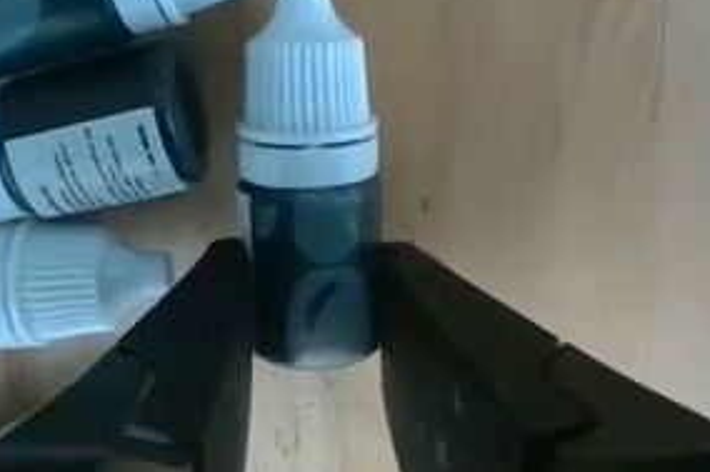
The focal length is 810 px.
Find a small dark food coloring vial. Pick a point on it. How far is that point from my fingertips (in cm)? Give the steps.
Where the fingertips would meet: pixel (328, 283), depth ~ 10.9 cm
Small dark food coloring vial: pixel (81, 141), depth ~ 9.7 cm
Ahead = object depth - fingertip depth = 9.7 - 10.9 = -1.2 cm
Right of the fingertips ~ -3.1 cm
Down from the fingertips ~ -1.9 cm
Distance = sqrt(ahead**2 + right**2 + down**2) = sqrt((-1.2)**2 + (-3.1)**2 + (-1.9)**2) = 3.8 cm
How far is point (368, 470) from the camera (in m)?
0.122
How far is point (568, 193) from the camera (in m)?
0.109
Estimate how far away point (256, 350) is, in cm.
10.2
